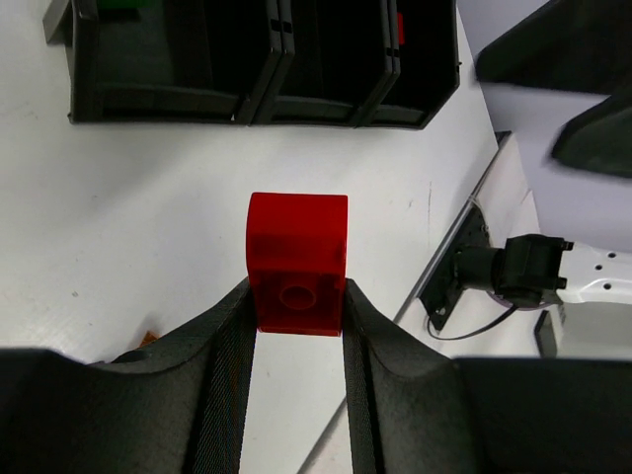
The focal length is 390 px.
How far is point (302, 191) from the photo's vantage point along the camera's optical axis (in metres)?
0.374

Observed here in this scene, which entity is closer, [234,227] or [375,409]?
[375,409]

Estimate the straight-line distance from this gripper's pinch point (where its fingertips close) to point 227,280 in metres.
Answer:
0.188

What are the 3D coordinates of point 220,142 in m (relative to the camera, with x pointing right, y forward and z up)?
(-0.076, 0.313, 0.079)

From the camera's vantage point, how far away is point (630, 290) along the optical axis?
402 millimetres

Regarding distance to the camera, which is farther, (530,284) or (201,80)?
(530,284)

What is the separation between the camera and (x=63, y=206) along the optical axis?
0.242 m

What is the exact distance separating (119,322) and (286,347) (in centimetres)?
15.7

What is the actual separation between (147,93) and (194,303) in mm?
157

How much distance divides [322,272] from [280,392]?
0.284m

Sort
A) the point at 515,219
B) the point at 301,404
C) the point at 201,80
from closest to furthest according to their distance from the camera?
the point at 201,80 → the point at 301,404 → the point at 515,219

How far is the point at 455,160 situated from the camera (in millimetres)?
570

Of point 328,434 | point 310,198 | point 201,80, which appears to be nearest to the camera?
point 310,198

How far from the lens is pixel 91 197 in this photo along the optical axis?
252 millimetres

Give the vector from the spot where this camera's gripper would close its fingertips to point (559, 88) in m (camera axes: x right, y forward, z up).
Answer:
(0.107, 0.009, 0.080)

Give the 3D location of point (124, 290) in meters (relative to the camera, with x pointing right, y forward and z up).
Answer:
(-0.133, 0.269, -0.036)

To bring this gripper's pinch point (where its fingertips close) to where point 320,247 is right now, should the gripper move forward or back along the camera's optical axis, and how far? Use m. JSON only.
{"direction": "back", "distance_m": 0.030}

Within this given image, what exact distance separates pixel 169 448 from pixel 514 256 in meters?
0.503

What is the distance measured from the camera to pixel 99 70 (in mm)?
251

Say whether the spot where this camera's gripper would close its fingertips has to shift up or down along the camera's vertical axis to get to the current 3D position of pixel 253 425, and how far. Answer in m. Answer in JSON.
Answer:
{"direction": "down", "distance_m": 0.151}

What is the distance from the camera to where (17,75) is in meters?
0.223

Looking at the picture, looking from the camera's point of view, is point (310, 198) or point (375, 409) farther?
point (310, 198)

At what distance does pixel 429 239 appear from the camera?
1.739 feet

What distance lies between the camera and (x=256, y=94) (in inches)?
10.76

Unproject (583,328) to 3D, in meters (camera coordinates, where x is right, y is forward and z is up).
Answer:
(0.668, 0.951, -0.221)

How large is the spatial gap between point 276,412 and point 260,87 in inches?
11.33

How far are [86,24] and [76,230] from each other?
12.6 cm
